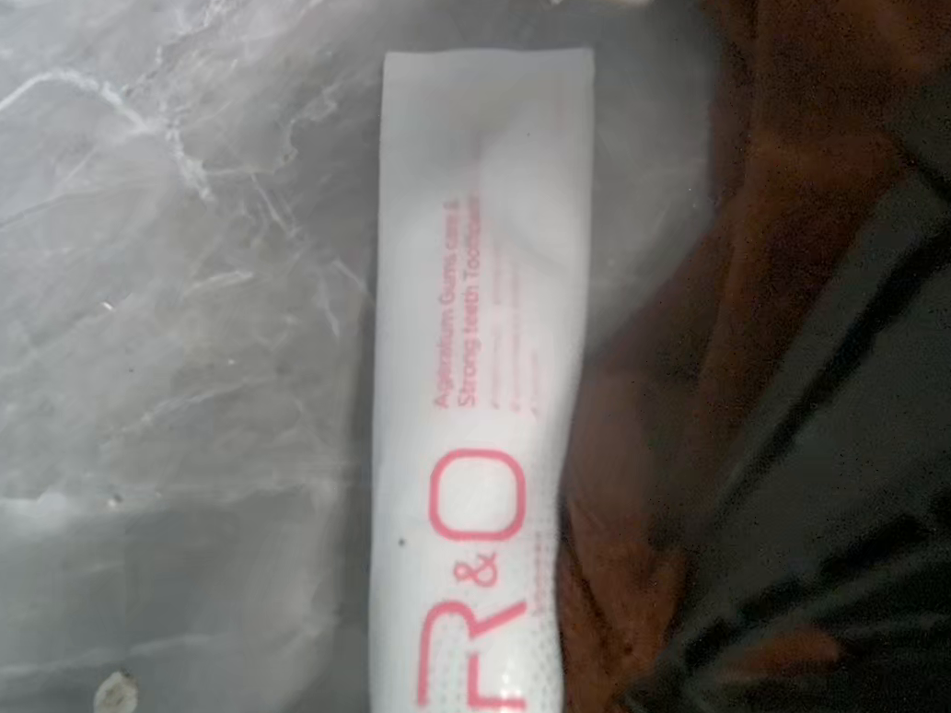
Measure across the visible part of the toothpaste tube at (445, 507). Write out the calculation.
Physical size ≈ 3.2 cm
Endpoints: (373, 506), (555, 511)
Size in the image = √((555 - 373)² + (511 - 506)²) = 182 px
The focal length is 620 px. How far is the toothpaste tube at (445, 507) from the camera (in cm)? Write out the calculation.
Distance = focal length × physical size / size in the image = 620 × 3.2 / 182 = 10.9 cm
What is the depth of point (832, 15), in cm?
11.8
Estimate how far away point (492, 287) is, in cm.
11.4
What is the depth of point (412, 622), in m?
0.100
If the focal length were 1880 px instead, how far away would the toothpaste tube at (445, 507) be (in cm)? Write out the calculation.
Distance = focal length × physical size / size in the image = 1880 × 3.2 / 182 = 33.1 cm
